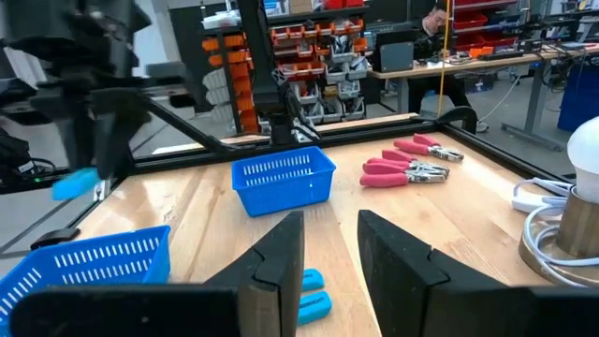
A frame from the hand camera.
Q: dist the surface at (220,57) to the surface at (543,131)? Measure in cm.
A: About 291.7 cm, straight-line.
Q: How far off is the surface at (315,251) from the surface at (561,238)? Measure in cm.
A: Just about 25.0 cm.
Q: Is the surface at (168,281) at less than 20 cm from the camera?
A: no
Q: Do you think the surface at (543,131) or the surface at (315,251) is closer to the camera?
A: The surface at (315,251).
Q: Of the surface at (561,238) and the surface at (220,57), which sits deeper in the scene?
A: the surface at (220,57)
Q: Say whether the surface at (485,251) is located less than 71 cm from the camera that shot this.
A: yes
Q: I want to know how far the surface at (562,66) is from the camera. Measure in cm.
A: Looks like 256.4 cm.
